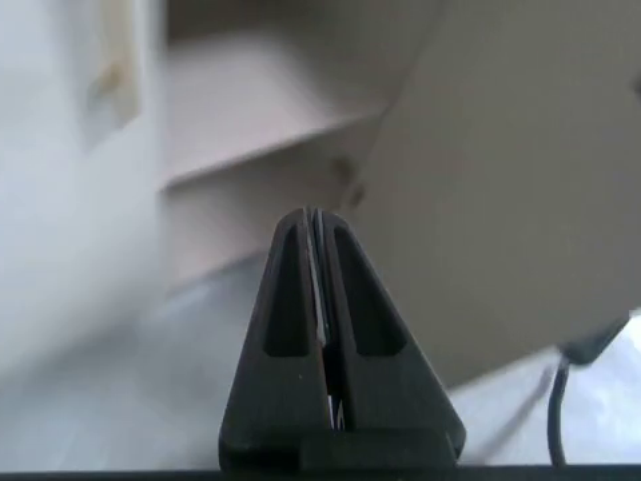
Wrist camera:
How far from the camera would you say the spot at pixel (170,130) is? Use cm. 52.5 centimeters, roughly.
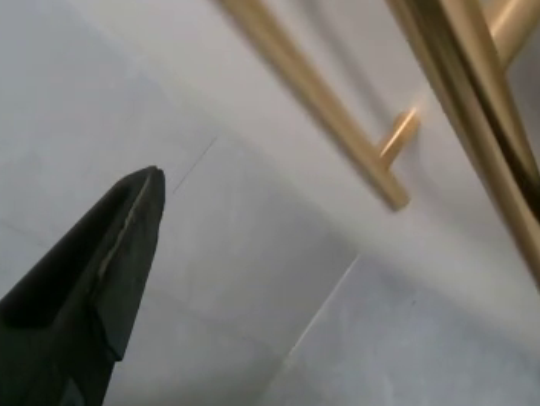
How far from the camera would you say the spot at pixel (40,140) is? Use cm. 51.1 centimeters, roughly.
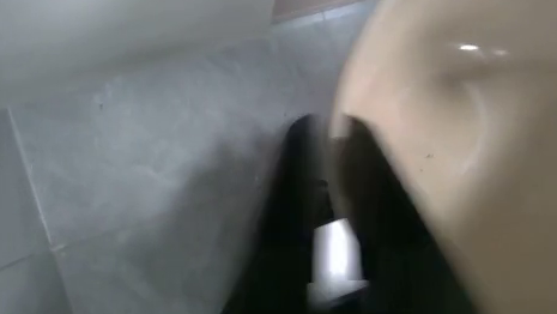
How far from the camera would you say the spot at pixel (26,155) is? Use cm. 64.7 centimeters, roughly.
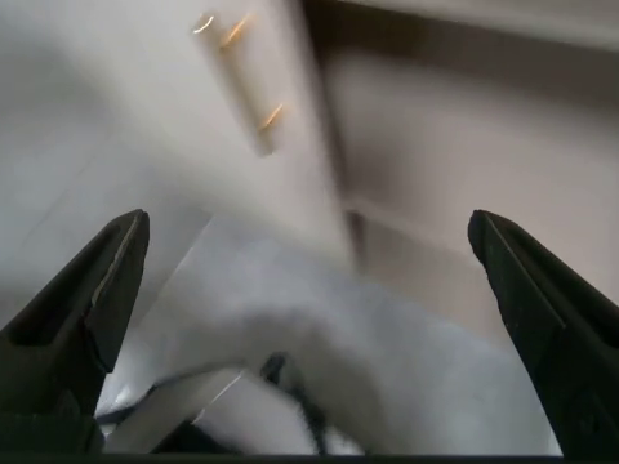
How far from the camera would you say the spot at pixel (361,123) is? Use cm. 56.0 centimeters, roughly.
